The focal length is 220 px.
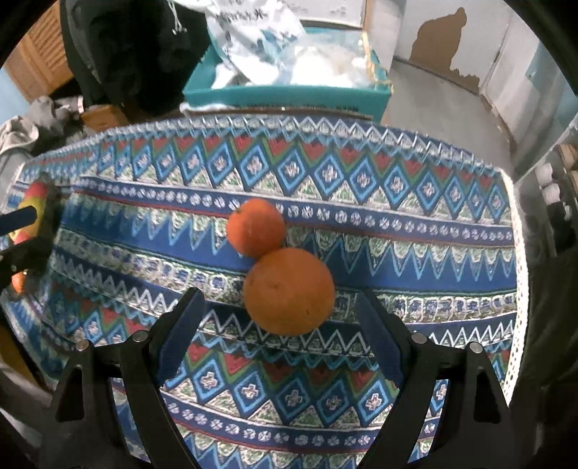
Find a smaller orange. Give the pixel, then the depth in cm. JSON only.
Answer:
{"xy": [255, 228], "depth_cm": 16.2}

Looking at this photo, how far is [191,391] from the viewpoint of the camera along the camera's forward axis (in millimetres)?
150

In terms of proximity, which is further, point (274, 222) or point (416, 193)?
point (416, 193)

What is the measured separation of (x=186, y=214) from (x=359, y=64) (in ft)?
1.11

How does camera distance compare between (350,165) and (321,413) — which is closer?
(321,413)

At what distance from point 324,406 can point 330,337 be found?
6.4cm

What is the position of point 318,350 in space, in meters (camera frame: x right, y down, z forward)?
(0.032, 0.097, 0.165)

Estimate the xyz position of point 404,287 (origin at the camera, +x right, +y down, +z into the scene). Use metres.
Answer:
(0.113, 0.049, 0.174)

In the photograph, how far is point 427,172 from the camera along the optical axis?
19.4 centimetres

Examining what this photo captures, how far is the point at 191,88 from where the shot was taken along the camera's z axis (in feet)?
1.03

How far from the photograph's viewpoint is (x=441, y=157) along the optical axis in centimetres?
19.2

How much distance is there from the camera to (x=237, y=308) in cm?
18.2

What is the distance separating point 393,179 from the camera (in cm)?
20.1

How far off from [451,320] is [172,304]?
263mm

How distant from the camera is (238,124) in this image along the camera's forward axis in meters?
0.22

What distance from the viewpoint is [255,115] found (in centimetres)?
22.4

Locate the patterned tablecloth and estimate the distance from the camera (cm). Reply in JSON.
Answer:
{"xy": [397, 224], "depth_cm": 19.3}

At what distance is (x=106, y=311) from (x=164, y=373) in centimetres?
18.3

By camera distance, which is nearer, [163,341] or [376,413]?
[163,341]
